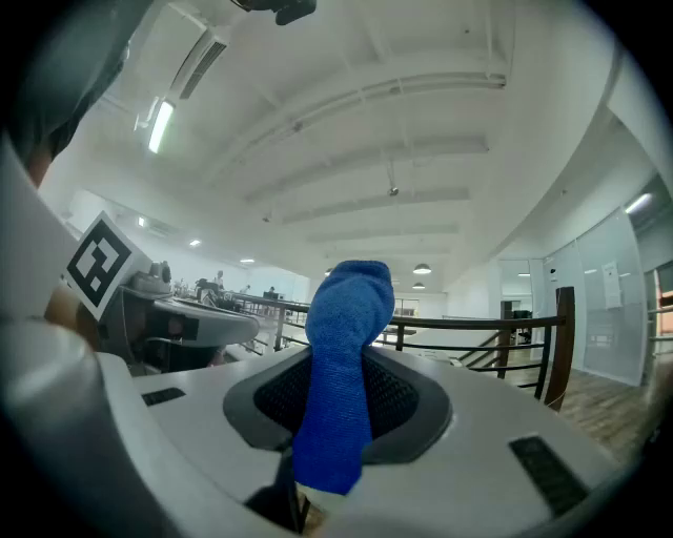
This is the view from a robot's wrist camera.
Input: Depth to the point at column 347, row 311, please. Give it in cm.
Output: About 10.8 cm.
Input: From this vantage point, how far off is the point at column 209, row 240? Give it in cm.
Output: About 378.9 cm.
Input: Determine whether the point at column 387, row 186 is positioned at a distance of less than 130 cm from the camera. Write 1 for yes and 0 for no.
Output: 0
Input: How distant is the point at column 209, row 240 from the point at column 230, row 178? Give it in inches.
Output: About 77.4 in.
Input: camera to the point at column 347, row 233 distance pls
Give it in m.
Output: About 5.047 m.
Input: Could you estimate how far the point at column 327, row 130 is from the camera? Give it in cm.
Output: About 203.5 cm.
